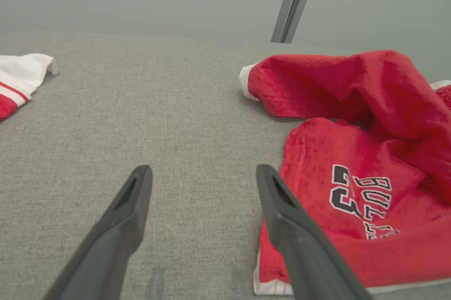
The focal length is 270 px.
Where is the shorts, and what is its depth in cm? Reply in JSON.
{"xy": [403, 180], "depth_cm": 19.6}
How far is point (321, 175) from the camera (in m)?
0.185
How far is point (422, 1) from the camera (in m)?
0.695
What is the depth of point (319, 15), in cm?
69.4
